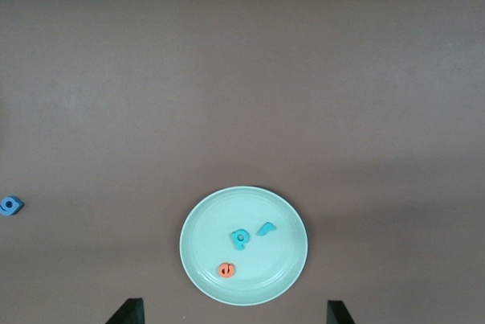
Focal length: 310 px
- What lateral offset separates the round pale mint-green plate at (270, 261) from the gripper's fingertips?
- right 1.3 in
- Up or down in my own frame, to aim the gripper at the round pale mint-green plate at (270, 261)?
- down
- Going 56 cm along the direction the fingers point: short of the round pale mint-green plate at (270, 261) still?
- no
